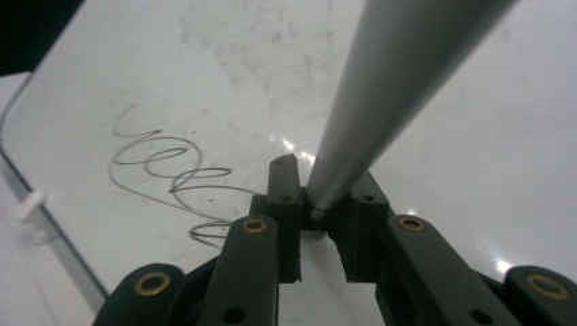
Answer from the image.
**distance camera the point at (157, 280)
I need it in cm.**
That's 5.8 cm.

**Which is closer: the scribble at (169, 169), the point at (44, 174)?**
Looks like the scribble at (169, 169).

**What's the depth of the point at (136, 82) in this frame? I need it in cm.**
Approximately 19.3 cm.

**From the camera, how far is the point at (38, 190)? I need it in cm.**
19.2 cm from the camera.

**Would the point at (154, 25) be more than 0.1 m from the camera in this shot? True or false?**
True.

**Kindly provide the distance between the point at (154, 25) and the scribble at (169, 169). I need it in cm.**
It's about 11.4 cm.

